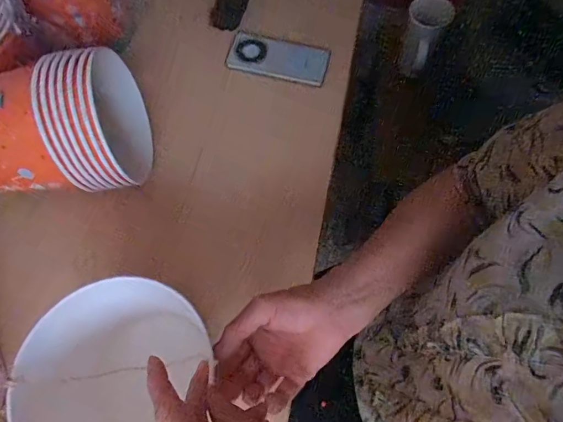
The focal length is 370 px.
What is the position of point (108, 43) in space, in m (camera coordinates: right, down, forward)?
(-0.265, -0.256, 0.564)

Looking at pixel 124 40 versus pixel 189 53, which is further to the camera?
pixel 189 53

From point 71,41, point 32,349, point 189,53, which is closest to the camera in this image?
point 32,349

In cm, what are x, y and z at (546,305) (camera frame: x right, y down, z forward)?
(17.2, 6.1, 24.0)

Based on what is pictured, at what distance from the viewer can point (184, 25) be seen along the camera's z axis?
0.640 m

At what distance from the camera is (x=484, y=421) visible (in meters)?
0.259

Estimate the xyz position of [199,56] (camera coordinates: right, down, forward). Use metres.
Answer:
(-0.144, -0.272, 0.651)

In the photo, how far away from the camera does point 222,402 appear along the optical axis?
0.300 meters

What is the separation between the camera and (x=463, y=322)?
28.7cm

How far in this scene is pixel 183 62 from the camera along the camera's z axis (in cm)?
63.9

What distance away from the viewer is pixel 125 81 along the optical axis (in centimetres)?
49.1

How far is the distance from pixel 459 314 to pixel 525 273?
2.42 inches

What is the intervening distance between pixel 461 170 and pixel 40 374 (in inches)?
17.96

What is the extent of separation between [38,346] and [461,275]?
1.207 feet

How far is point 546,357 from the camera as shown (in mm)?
233

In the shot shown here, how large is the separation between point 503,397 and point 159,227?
491mm

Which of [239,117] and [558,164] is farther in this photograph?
[239,117]

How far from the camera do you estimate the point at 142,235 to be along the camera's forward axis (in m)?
0.579

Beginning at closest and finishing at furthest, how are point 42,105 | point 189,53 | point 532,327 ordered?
point 532,327
point 42,105
point 189,53

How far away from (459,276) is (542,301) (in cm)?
7.7

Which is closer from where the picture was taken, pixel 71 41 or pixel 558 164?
pixel 558 164

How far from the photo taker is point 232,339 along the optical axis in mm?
338

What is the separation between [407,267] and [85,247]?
455mm
